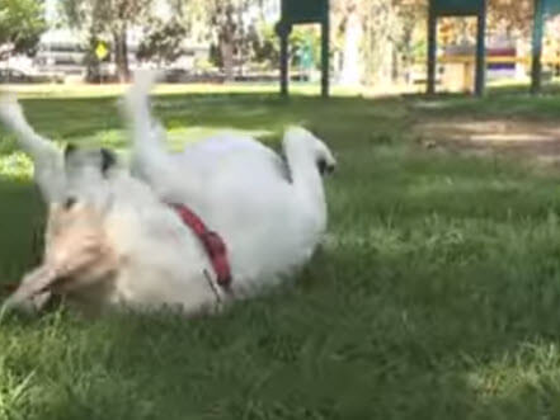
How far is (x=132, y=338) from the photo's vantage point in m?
3.18

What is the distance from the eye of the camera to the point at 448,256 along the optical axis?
4.51 meters

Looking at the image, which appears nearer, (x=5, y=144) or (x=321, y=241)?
(x=321, y=241)

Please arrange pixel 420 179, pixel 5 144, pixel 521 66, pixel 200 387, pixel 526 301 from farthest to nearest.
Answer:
pixel 521 66 > pixel 5 144 > pixel 420 179 > pixel 526 301 > pixel 200 387

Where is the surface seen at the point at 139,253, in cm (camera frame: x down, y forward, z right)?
(11, 323, -35)

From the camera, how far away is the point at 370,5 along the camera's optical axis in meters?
38.5

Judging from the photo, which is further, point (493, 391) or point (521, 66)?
point (521, 66)

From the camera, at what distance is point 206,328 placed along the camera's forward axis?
131 inches

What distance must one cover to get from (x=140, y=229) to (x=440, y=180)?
3761 mm

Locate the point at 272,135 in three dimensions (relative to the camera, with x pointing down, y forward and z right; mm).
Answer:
(-520, 8969, -53)

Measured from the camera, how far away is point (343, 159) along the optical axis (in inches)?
324

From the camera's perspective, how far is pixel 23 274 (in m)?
4.01

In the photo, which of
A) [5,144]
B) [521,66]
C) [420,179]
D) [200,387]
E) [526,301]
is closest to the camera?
[200,387]

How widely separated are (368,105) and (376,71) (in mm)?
20261

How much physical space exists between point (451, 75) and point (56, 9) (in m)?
31.1

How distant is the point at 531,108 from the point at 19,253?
9.94 m

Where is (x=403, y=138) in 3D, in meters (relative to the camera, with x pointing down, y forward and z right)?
(-0.56, 10.13, 0.96)

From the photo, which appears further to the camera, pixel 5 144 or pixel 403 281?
pixel 5 144

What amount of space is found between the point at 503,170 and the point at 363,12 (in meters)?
31.3

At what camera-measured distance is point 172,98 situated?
20035 millimetres

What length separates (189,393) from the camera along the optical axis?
281 centimetres

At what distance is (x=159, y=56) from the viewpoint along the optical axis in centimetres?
6311

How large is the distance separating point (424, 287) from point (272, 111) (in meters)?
10.3
